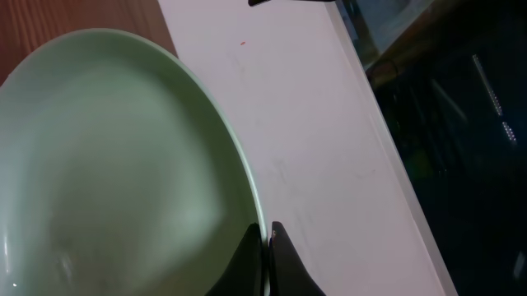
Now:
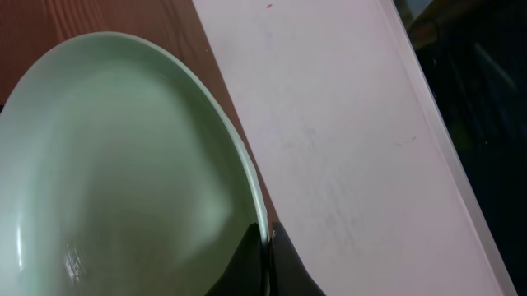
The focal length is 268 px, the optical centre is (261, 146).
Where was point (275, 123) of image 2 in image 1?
[246, 153]
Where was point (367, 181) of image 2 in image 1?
[333, 210]
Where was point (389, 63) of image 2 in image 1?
[351, 102]
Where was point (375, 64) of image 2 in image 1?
[339, 102]
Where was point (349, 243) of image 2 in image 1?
[316, 272]
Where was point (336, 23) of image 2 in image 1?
[303, 63]
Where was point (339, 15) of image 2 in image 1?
[306, 56]
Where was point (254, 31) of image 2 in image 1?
[228, 66]
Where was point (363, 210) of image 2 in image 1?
[329, 239]
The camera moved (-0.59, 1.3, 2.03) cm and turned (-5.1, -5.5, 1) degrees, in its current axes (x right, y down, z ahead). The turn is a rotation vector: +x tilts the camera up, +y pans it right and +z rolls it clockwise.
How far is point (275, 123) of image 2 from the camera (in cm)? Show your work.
In image 1: (246, 153)
Lens distortion: small
Corrected for the turn = (246, 153) rotated by (5.1, 5.5, -1) degrees = (272, 129)
Shift in y = 129 - 123 = 6 px, too small to triangulate
Depth by eye ~ 59.2 cm
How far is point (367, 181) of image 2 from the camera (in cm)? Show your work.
In image 1: (333, 210)
Lens distortion: small
Corrected for the turn = (333, 210) rotated by (5.1, 5.5, -1) degrees = (361, 185)
Shift in x = 361 - 367 = -6 px, too small to triangulate
Depth by eye ~ 52.7 cm
